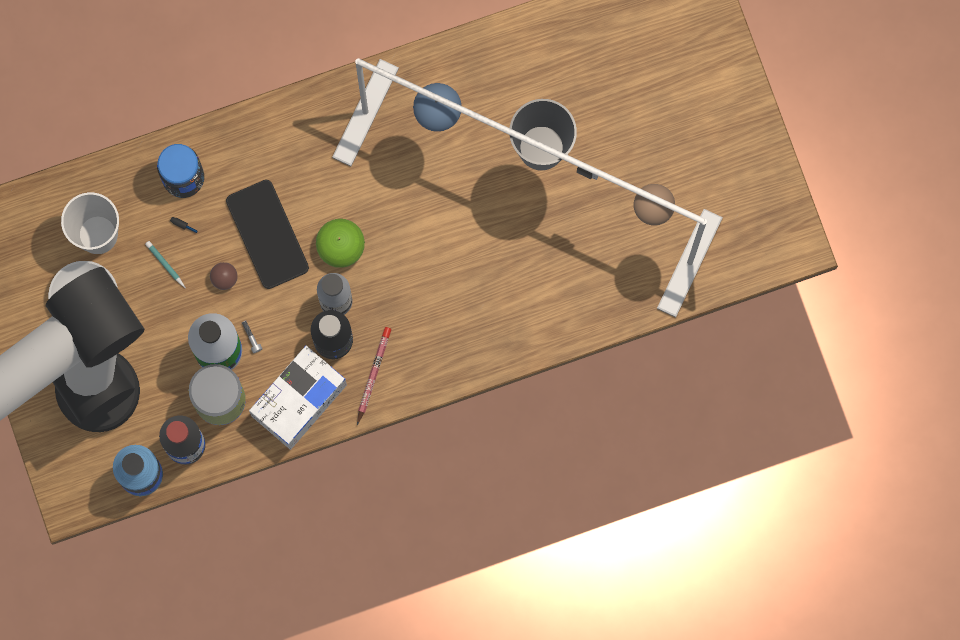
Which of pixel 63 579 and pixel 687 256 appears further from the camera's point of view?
pixel 63 579

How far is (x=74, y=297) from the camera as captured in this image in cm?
499.7

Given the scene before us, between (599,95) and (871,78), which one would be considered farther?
(871,78)

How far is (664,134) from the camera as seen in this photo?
559.7 cm

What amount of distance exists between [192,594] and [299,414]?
102.6 cm

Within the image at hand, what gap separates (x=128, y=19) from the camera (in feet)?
21.518

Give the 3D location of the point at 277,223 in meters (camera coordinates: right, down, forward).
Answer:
(-0.291, -0.139, 5.569)

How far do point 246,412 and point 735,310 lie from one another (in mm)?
1226

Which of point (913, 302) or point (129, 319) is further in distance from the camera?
point (913, 302)

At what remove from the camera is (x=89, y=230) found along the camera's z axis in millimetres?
5571

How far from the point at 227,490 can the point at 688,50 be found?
4.222ft

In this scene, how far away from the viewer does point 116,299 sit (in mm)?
5015

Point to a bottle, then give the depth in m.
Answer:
(182, 440), 5.372 m

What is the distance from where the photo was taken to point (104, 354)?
502.4 cm

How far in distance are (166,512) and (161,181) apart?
0.996 m

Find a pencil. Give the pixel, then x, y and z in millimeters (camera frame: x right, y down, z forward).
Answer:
(373, 373), at (-152, 77, 5535)

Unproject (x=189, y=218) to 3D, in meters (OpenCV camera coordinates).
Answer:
(-0.419, -0.146, 5.578)

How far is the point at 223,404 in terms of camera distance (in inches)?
213.67

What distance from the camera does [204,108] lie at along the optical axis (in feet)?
21.444
